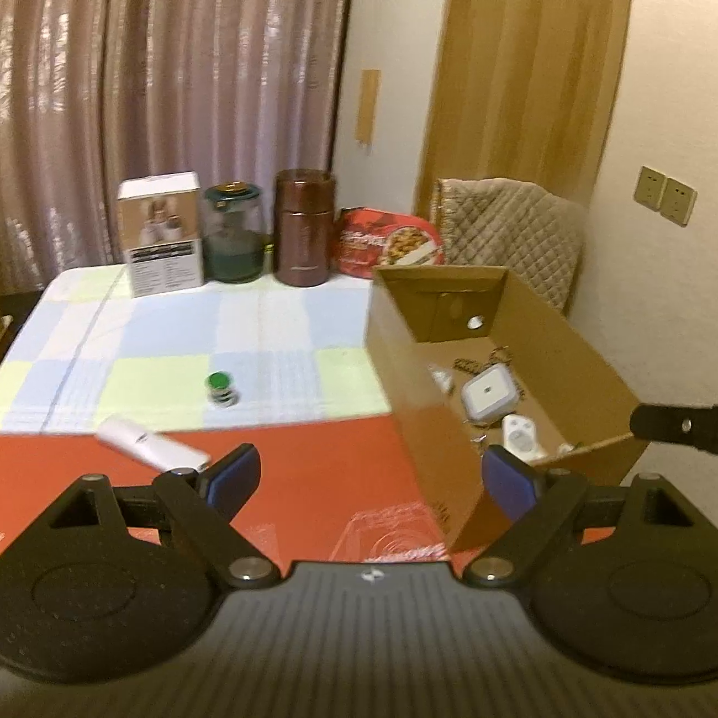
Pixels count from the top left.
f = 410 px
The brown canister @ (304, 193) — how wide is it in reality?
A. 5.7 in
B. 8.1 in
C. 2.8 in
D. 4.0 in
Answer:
D
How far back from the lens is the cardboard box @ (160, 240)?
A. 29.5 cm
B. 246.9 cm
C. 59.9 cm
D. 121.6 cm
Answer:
C
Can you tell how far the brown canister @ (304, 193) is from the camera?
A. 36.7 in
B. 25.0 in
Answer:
B
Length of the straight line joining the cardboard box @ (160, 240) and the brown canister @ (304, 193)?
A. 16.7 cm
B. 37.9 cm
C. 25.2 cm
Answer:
C
